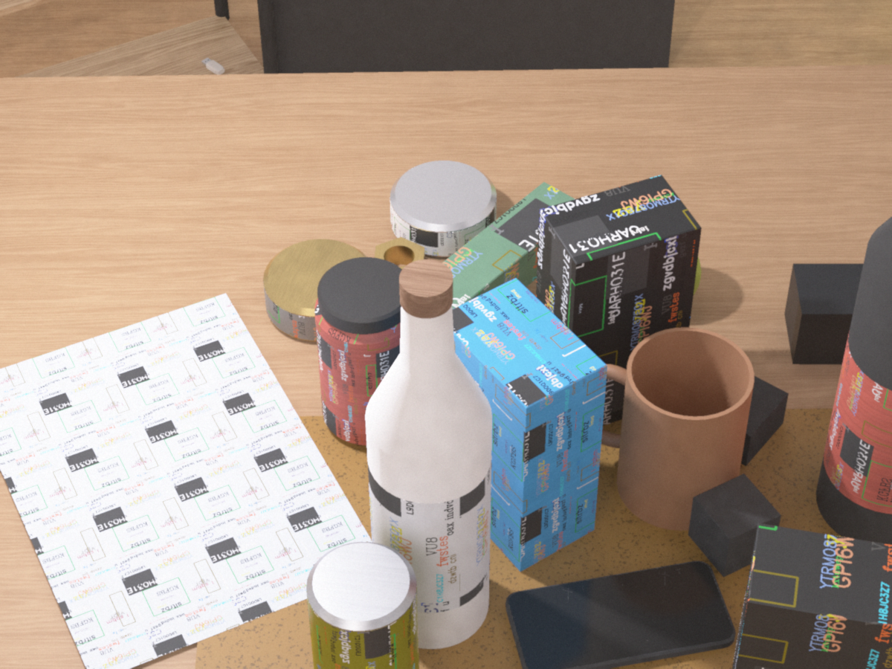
The distance between the camera and the box at 534,419 comes out to 3.9 ft.
Measured in 3D, the distance from the box at 534,419 to the block at 821,311 is 1.0 ft.
In this image, the depth of the point at 10,614 is roughly 4.2 ft.
The estimated depth of the can at 441,206 from the camera is 4.9 ft.
The distance from the camera to the block at 821,311 is 4.6 ft.
Going straight from the point at 339,317 to the can at 441,206 covers 0.8 ft.
In this image, the depth of the jar at 356,339 is roughly 4.2 ft.
